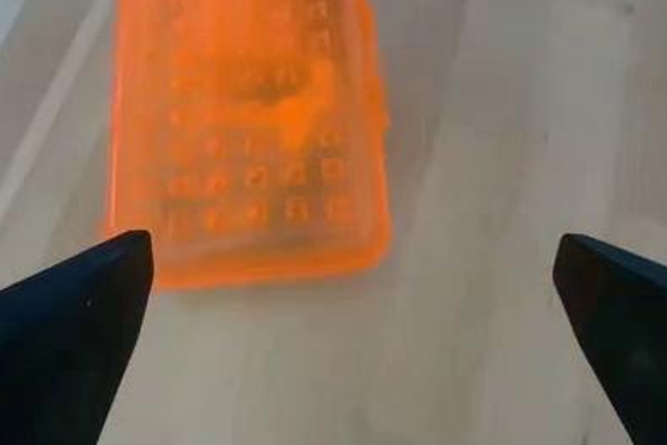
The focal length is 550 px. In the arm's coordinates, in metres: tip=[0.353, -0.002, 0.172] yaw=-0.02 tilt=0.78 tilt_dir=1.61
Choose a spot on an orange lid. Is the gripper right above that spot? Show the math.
Orange lid: pixel (249, 120)
Where the gripper would land: (347, 362)
Error right in the picture ≈ -0.046 m
Error up in the picture ≈ 0.113 m
Picture right, in the arm's axes = (cos(yaw), sin(yaw)) = (cos(-0.02), sin(-0.02)) = (1.000, -0.020)
Picture up, in the arm's axes = (-sin(yaw), cos(yaw)) = (0.020, 1.000)
Move = error right * picture right + error up * picture up = -0.046 * (1.000, -0.020) + 0.113 * (0.020, 1.000) = (-0.044, 0.114) m
Target = tip + move = (0.353, -0.002) + (-0.044, 0.114) = (0.309, 0.112) m
Distance to move = sqrt((-0.044)^2 + 0.114^2) = 0.122 m
Lined up (within 0.02 m)? 0.122 >= 0.02, so no
